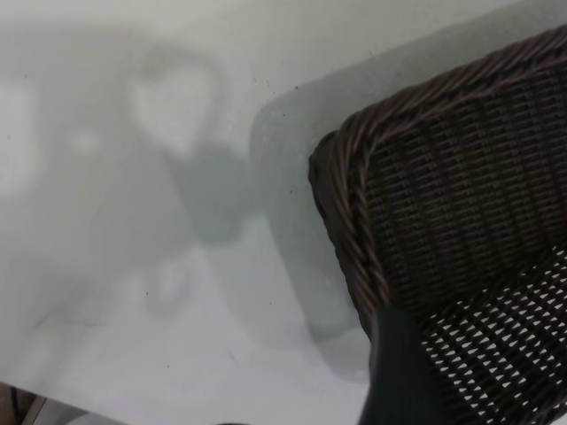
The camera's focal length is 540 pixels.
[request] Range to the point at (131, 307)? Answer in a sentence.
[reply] The distance from the camera to the point at (131, 307) is 12 inches.
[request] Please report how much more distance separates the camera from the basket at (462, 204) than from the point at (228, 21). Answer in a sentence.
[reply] The depth offset of the basket at (462, 204) relative to the point at (228, 21) is 2 inches.
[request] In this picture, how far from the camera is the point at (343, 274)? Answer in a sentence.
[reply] From the viewpoint of this photo, the point at (343, 274) is 14 inches away.
